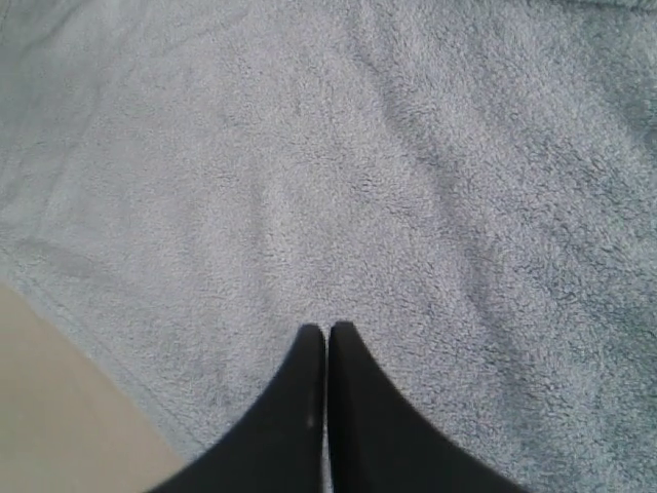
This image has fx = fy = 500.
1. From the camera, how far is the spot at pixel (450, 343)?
20 centimetres
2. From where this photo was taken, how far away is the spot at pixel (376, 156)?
24 centimetres
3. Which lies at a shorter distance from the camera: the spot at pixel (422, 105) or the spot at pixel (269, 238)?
the spot at pixel (422, 105)
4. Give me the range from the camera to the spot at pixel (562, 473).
17 centimetres
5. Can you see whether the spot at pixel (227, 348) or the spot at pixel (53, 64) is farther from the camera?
the spot at pixel (53, 64)
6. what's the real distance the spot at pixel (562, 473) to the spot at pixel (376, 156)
14 centimetres
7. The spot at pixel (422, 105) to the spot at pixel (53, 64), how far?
27 centimetres
